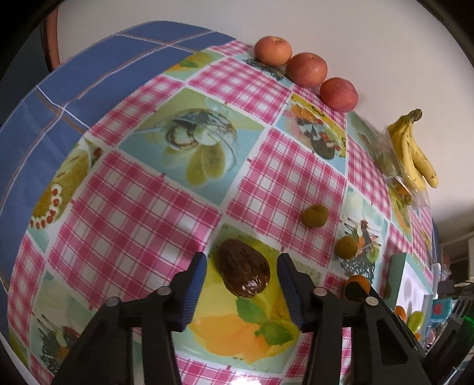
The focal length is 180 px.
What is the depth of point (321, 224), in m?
0.165
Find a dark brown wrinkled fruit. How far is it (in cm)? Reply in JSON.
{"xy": [244, 272], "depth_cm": 11.3}
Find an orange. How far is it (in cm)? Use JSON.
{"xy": [359, 279], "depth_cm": 14.5}
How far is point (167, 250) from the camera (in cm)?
12.8
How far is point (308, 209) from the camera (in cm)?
16.7
